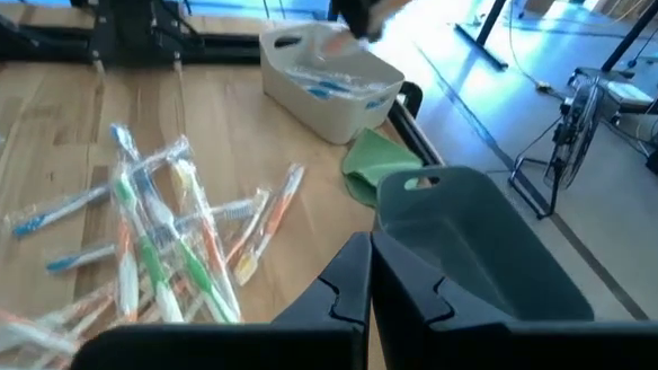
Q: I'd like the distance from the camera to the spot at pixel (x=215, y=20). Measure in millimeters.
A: roughly 694 mm
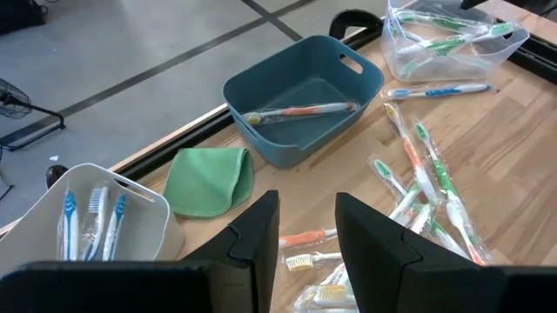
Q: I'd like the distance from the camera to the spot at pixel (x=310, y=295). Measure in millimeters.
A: roughly 286 mm
